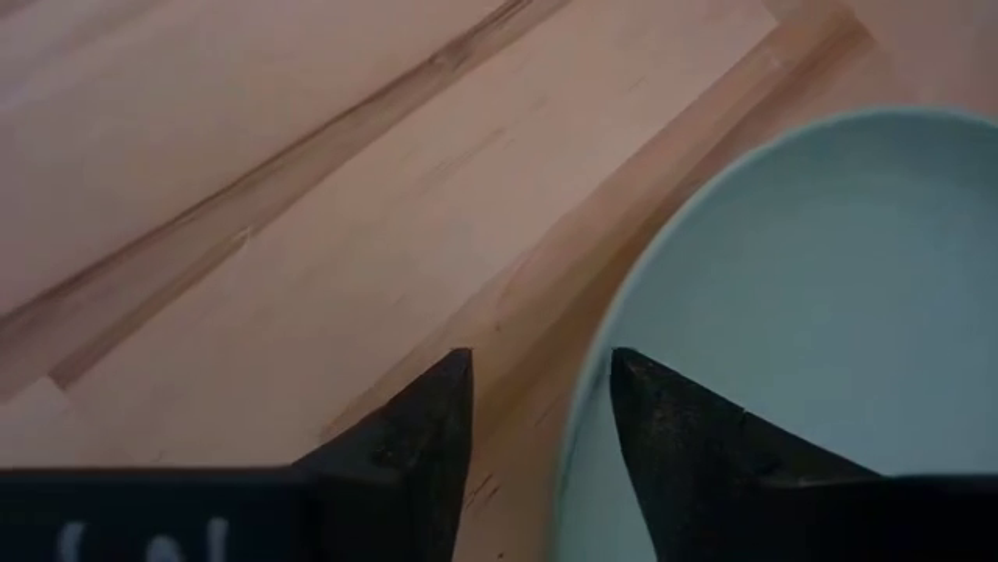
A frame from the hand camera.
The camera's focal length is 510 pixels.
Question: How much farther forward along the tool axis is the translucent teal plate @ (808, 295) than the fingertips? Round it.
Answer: 3 centimeters

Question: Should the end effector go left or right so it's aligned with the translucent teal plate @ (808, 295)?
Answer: Right

